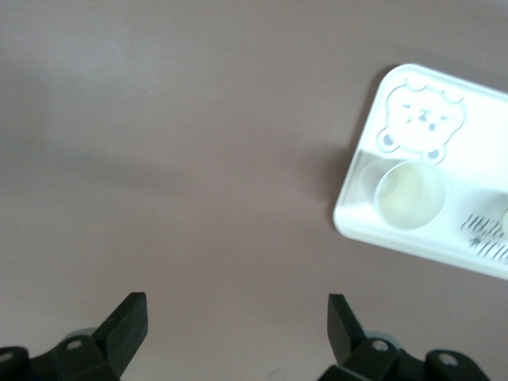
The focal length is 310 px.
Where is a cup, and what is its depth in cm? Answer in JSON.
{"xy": [406, 190], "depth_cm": 39.5}
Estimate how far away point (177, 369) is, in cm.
46.1
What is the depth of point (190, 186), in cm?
39.3
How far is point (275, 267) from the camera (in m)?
0.423
